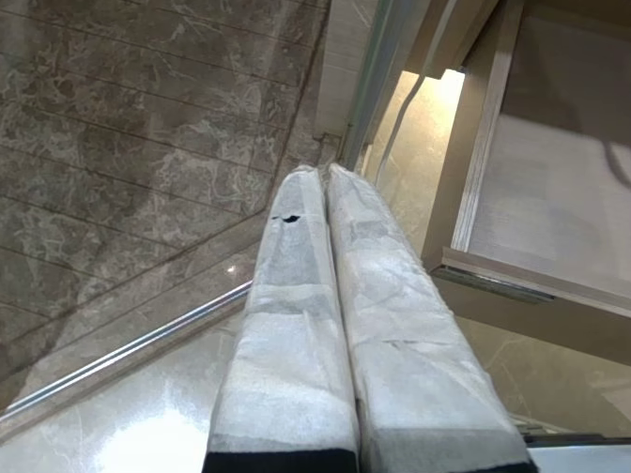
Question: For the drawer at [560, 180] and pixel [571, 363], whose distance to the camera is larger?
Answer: pixel [571, 363]

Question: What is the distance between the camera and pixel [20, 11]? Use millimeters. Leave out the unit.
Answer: 992

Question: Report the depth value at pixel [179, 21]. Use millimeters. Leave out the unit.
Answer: 1016

